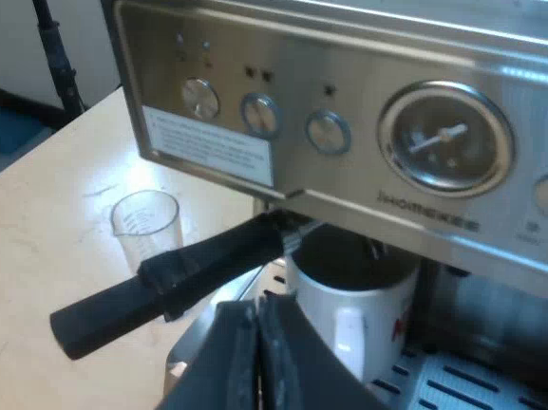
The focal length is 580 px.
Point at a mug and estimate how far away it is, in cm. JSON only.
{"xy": [349, 302], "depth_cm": 32.9}
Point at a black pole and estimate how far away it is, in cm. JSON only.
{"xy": [54, 46], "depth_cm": 118.2}
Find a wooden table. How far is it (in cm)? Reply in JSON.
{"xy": [35, 226], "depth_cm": 60.8}
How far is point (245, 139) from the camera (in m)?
0.256
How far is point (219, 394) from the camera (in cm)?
7.7
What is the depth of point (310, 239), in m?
0.353
